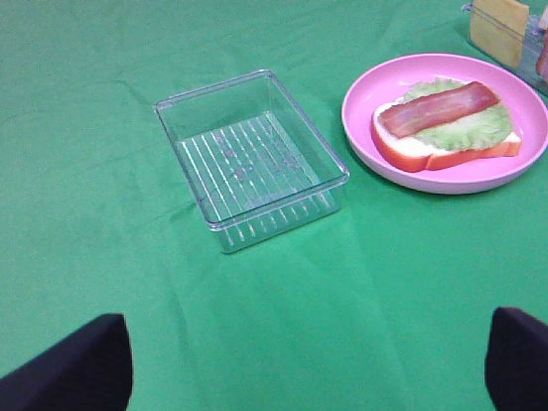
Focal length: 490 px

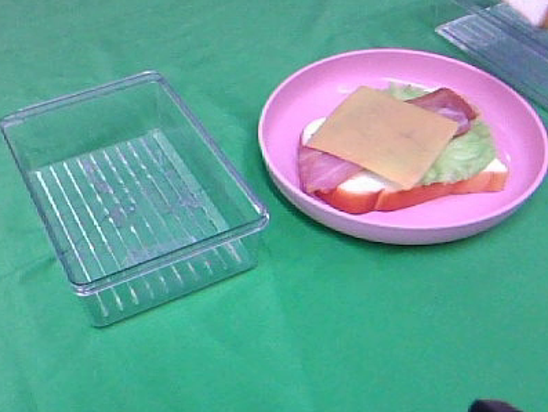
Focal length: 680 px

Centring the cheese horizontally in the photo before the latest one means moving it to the left.
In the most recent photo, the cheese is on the right.
